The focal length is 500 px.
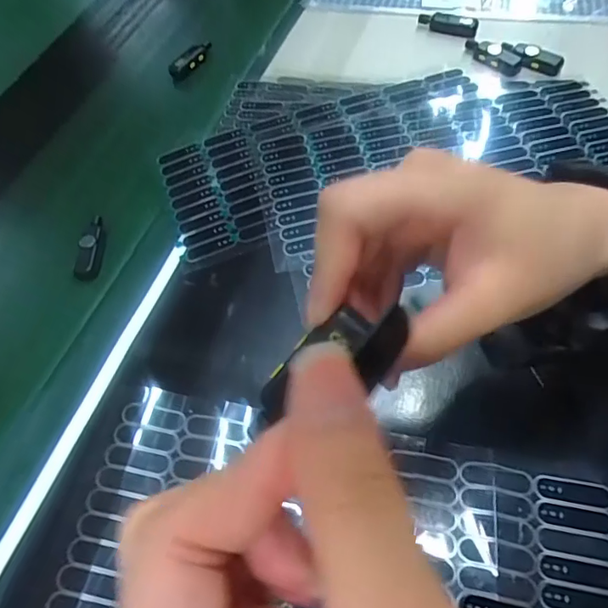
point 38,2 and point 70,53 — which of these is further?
point 38,2

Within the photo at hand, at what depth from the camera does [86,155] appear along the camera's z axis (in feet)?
3.153

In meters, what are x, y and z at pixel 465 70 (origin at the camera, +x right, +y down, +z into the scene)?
(0.150, -0.217, 0.469)

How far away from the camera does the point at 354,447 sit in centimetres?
8.5

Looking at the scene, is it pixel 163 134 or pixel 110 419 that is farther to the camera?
pixel 163 134

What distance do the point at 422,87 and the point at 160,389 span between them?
1.124 feet

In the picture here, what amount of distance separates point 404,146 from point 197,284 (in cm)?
20.1

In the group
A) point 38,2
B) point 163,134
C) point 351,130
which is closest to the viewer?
point 351,130

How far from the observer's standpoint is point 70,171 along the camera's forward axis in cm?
97.4

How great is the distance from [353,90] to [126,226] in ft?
2.383

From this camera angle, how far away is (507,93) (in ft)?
1.448

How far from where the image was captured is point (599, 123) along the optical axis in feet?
1.348

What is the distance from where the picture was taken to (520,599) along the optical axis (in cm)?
25.1

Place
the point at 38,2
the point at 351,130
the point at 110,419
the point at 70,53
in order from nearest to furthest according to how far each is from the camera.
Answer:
the point at 110,419, the point at 351,130, the point at 70,53, the point at 38,2

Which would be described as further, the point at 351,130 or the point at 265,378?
the point at 351,130

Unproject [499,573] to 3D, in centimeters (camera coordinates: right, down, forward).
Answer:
(10.0, 13.7, 25.7)

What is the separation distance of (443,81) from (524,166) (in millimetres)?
119

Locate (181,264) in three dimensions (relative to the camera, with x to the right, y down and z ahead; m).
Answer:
(-0.092, -0.030, 0.379)

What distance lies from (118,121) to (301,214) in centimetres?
68.9

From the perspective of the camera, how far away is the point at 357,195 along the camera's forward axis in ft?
0.476

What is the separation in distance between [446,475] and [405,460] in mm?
24

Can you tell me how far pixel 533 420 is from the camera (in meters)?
0.306

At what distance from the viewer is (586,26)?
497 mm
